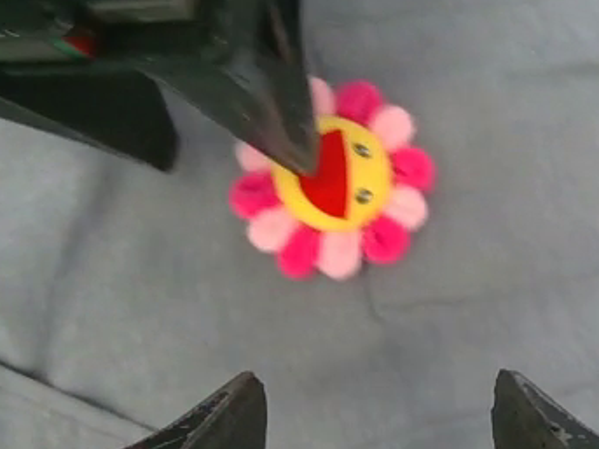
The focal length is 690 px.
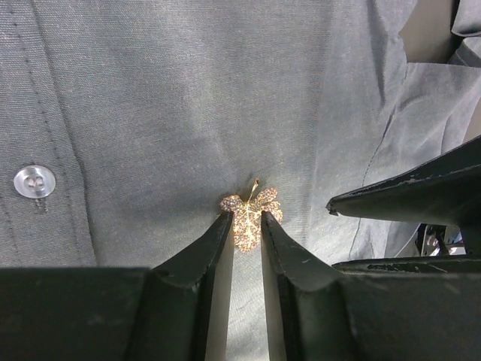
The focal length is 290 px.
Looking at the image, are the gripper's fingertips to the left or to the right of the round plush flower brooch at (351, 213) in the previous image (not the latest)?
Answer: right
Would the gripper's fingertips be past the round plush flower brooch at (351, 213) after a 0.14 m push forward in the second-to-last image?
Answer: yes
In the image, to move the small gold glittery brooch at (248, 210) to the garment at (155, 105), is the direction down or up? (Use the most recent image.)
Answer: up
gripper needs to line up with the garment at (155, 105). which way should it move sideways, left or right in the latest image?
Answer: left
